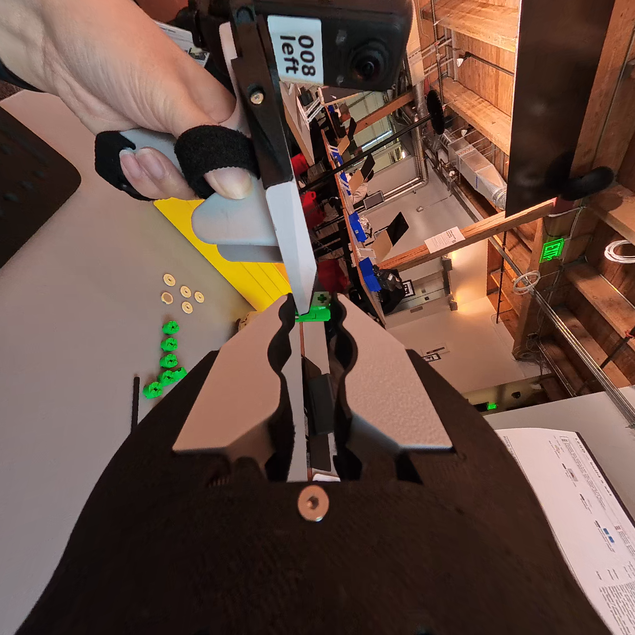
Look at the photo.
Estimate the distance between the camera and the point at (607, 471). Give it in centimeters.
311.6 cm
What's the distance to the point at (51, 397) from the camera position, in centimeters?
21.6 cm
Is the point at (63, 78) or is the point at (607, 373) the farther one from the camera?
The point at (607, 373)
